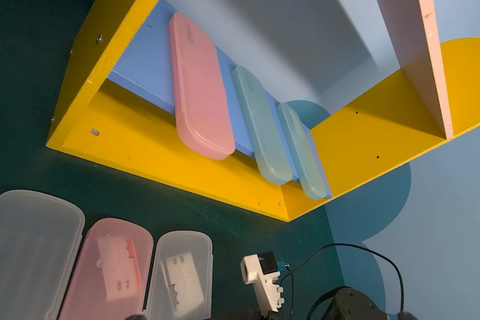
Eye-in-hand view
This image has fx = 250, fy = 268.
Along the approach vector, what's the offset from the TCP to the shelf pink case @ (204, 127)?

Roughly 0.206 metres.

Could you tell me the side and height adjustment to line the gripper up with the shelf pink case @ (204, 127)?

0.075 metres left, 0.009 metres up.

